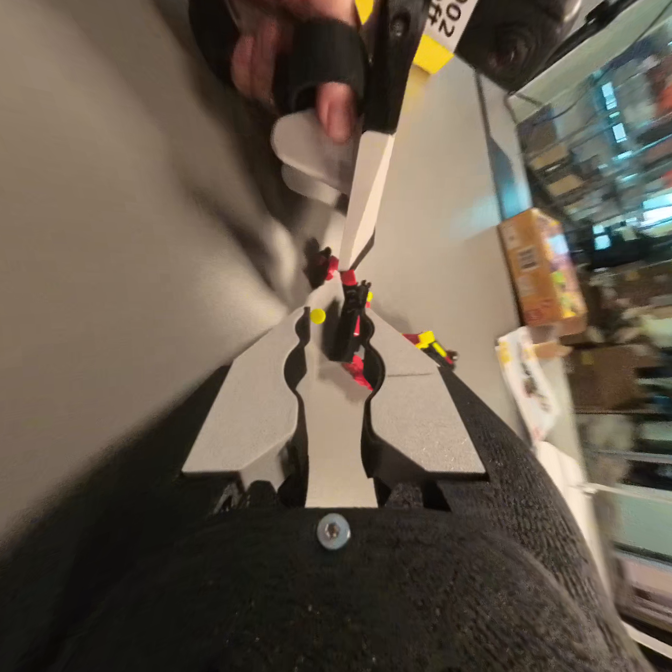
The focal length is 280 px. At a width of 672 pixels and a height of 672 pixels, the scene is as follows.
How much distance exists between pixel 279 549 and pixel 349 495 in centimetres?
13.5

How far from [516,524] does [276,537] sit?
1.80 inches

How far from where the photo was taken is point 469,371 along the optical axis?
0.937 ft

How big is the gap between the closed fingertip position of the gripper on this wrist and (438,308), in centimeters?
15.4

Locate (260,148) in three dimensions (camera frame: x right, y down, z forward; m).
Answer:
(-0.047, -0.116, 0.174)

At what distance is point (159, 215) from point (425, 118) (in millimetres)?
338

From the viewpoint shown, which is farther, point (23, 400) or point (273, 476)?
point (23, 400)

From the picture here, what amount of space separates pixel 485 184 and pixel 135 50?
43.3 cm

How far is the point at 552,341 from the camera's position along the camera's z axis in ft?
1.290

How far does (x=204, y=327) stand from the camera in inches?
5.30

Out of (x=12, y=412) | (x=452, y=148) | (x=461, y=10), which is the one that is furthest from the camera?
(x=452, y=148)

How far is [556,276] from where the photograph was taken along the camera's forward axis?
0.383 metres

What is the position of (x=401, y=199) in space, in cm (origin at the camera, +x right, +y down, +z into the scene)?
(6.2, -12.8, 26.5)

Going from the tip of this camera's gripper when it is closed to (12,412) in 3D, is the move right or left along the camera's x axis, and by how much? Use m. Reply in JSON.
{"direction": "left", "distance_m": 0.105}

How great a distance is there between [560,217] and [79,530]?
559.9 cm

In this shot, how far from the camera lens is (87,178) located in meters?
0.117

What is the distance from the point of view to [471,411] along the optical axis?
0.257 ft

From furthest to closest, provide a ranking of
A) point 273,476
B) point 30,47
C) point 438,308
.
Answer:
point 438,308 > point 30,47 > point 273,476

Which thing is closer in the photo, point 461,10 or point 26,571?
point 26,571

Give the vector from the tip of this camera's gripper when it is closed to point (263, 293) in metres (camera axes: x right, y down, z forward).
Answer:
(-0.040, -0.010, 0.004)

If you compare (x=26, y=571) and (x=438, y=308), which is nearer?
(x=26, y=571)

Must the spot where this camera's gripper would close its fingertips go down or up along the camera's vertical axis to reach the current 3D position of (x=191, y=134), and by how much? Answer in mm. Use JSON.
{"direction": "up", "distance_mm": 92}

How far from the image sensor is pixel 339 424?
6.84 inches

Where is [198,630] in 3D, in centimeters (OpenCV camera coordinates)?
(-1.9, 4.2, 4.0)

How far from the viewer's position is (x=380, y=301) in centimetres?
22.0

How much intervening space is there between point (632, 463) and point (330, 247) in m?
6.001

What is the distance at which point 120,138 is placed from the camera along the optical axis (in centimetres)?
12.7
